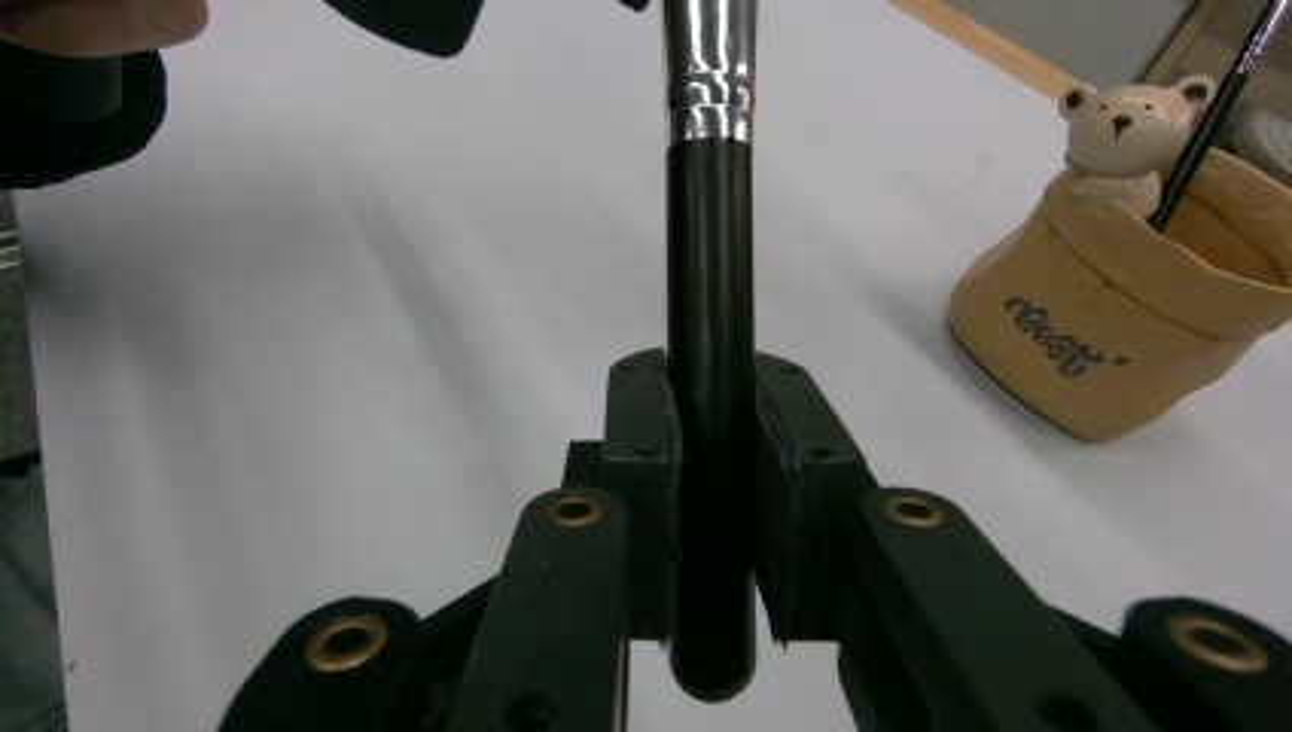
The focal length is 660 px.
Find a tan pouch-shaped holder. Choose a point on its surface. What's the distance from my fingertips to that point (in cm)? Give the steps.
Where the fingertips would meet: pixel (696, 404), depth ≈ 11.2 cm
Tan pouch-shaped holder: pixel (1110, 312), depth ≈ 19.7 cm
Ahead = object depth - fingertip depth = 19.7 - 11.2 = 8.5 cm
Right of the fingertips ≈ 13.1 cm
Down from the fingertips ≈ -2.2 cm
Total distance = √(ahead² + right² + down²) = √(8.5² + 13.1² + (-2.2)²) = 15.8 cm
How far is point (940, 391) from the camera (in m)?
0.239
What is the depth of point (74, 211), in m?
0.247
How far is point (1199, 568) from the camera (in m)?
0.205
